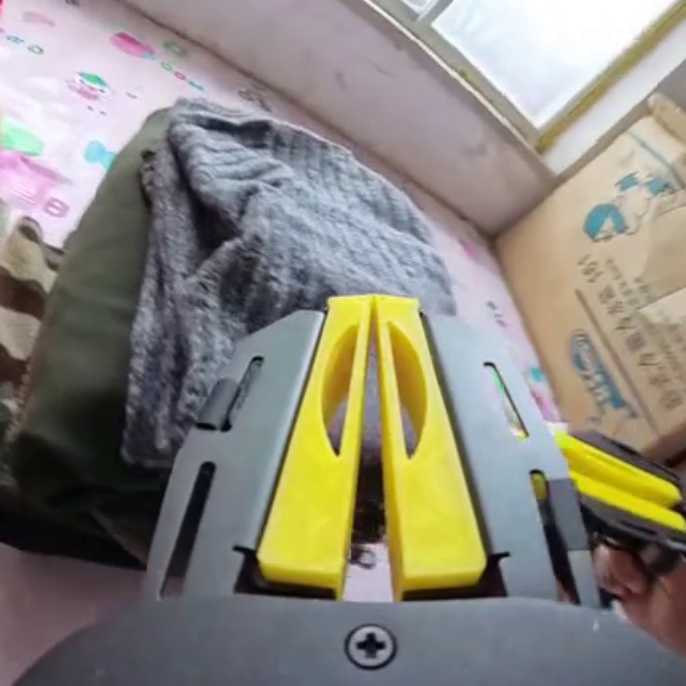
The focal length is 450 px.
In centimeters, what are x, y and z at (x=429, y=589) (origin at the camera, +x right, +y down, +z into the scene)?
(1.3, 3.9, 6.4)

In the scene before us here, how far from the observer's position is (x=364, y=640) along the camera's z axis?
0.052 meters

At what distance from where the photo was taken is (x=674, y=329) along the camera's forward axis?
3.989 ft

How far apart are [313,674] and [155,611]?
0.075 feet

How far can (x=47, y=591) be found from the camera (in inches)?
13.73

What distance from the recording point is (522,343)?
1617 millimetres

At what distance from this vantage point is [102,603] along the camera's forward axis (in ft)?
1.217

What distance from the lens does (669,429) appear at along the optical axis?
3.763ft

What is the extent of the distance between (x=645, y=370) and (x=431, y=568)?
5.042 feet

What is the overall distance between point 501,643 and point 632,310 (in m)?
1.644

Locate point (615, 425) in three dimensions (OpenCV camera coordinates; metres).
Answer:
(0.886, 0.282, 1.299)

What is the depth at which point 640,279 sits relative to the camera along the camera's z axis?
53.91 inches

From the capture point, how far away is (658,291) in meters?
1.301

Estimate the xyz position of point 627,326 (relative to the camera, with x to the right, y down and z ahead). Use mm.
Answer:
(975, -44, 1353)

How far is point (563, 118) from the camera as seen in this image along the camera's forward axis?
1863 mm
